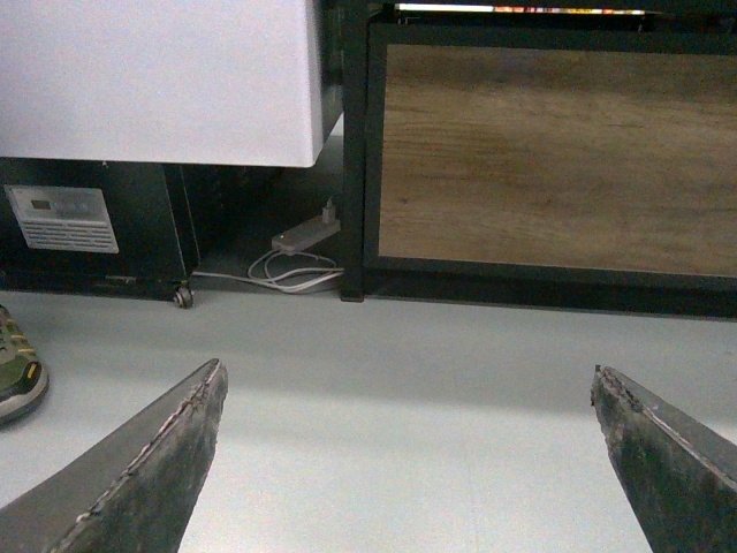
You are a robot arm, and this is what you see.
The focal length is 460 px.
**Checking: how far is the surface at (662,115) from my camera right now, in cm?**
79.0

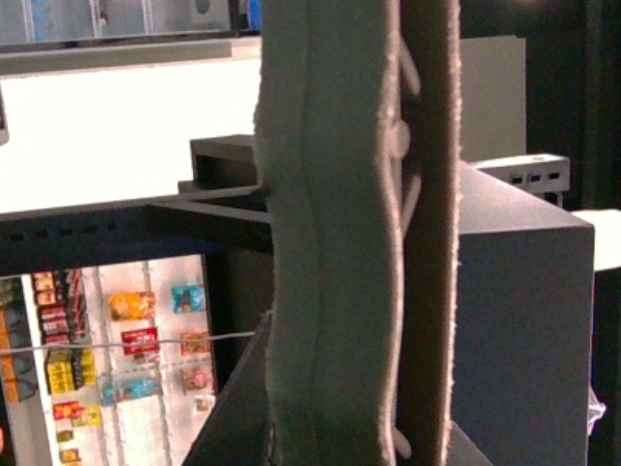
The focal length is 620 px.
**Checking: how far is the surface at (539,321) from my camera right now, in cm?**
30.8

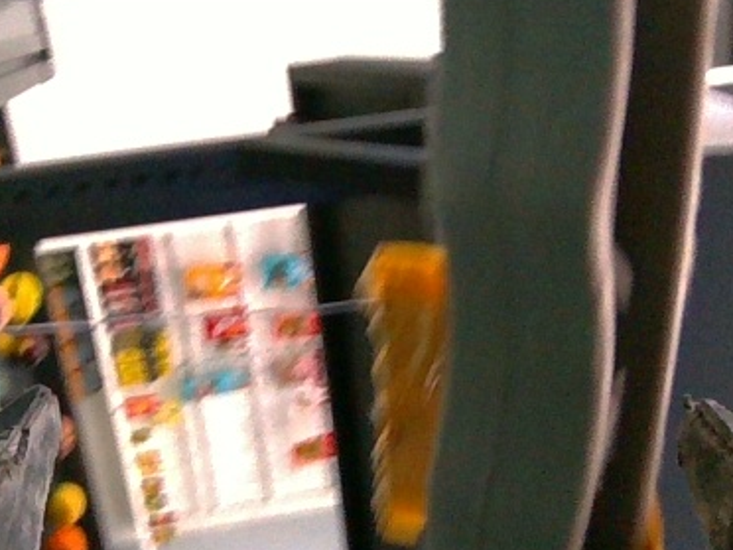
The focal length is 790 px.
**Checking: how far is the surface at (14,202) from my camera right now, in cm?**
63.2

